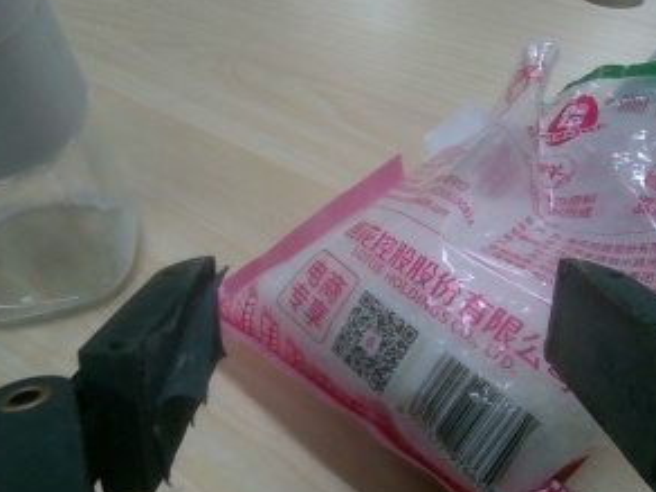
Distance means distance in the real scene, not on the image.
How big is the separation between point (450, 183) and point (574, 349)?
78 mm

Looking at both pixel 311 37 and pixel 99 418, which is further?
pixel 311 37

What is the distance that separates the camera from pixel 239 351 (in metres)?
0.184

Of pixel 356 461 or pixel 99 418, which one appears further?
pixel 356 461

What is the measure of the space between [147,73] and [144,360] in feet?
1.045

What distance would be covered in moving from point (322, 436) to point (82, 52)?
0.342 metres

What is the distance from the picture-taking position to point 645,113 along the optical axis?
175mm

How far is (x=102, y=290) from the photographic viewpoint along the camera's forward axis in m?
0.207

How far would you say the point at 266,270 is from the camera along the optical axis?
0.178 metres

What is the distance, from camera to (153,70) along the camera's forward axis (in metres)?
0.340

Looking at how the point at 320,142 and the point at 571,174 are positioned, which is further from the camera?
the point at 320,142

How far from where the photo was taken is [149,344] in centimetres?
6.7

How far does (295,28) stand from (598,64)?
219 millimetres

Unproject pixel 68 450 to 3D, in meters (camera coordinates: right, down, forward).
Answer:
(-0.028, 0.022, 0.053)

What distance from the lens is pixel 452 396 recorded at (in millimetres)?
122

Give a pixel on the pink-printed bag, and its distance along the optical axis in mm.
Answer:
(490, 308), 125 mm

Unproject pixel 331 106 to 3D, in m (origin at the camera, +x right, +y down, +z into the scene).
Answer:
(0.002, -0.084, 0.297)

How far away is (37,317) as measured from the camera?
0.200 m
